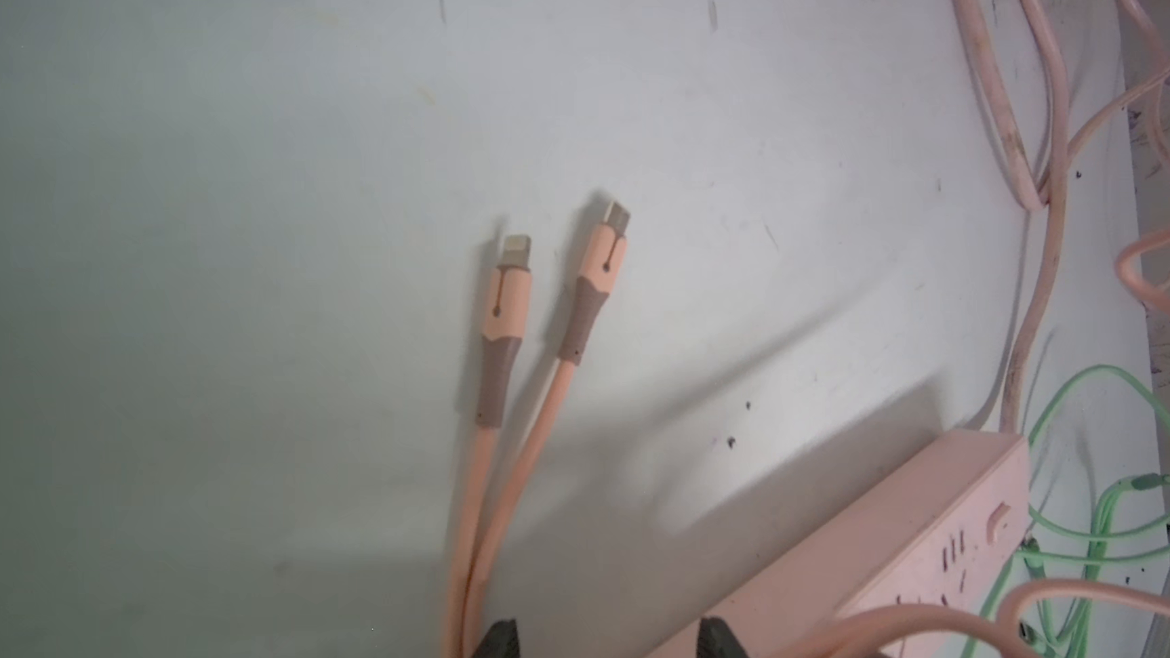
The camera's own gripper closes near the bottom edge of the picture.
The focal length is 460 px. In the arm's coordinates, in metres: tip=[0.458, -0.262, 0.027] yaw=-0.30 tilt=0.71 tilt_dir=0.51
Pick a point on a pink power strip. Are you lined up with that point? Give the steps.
Pink power strip: pixel (940, 543)
Going straight down, the gripper lands at: (575, 610)
Error right in the picture ≈ 0.116 m
Error up in the picture ≈ 0.004 m
Picture right, in the arm's axes = (cos(yaw), sin(yaw)) = (cos(-0.30), sin(-0.30)) = (0.955, -0.296)
Picture up, in the arm's axes = (-sin(yaw), cos(yaw)) = (0.296, 0.955)
Move = error right * picture right + error up * picture up = 0.116 * (0.955, -0.296) + 0.004 * (0.296, 0.955) = (0.112, -0.031) m
Goal = tip + move = (0.458, -0.262) + (0.112, -0.031) = (0.570, -0.293) m
Length of the move = sqrt(0.112^2 + (-0.031)^2) = 0.116 m
Lined up (within 0.02 m)? 0.116 >= 0.02, so no
